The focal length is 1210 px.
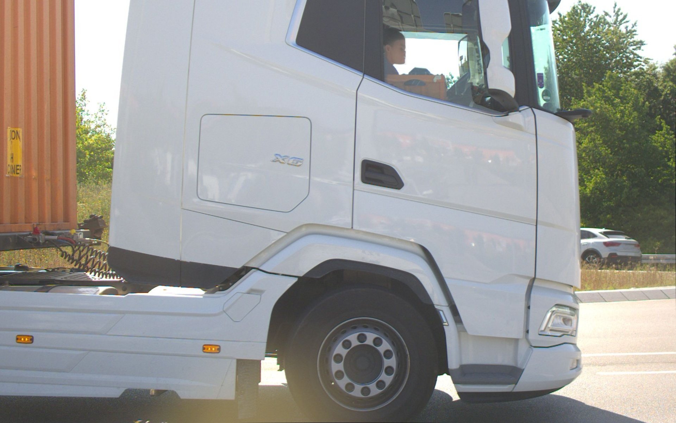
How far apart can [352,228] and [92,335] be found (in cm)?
179

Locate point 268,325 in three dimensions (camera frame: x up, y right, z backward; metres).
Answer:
(-0.74, -0.42, -7.54)

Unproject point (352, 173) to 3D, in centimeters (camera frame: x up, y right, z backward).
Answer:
(21, 11, -757)

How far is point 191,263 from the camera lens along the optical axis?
7.68m

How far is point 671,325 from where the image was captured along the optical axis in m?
15.5

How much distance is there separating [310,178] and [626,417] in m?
2.96

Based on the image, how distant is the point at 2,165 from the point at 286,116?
2.97 metres

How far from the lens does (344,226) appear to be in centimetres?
757

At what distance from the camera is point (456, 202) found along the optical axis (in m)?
7.53

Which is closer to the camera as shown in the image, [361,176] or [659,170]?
[361,176]

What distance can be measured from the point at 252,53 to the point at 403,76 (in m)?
0.96

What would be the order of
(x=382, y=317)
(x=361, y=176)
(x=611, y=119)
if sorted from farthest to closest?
1. (x=611, y=119)
2. (x=382, y=317)
3. (x=361, y=176)

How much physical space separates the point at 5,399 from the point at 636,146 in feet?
166

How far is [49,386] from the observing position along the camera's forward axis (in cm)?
768

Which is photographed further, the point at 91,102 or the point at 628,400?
the point at 628,400

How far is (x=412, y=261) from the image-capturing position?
7563 mm

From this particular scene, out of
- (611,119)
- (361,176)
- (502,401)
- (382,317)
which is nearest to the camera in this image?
(361,176)

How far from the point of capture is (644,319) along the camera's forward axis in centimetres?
1651

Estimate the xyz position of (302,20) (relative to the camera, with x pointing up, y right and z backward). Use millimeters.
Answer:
(1169, -206, -7598)

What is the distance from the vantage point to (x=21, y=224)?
9.74m

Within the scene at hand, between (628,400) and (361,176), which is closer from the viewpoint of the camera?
(361,176)

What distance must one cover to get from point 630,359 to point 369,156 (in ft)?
18.4

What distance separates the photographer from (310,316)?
298 inches
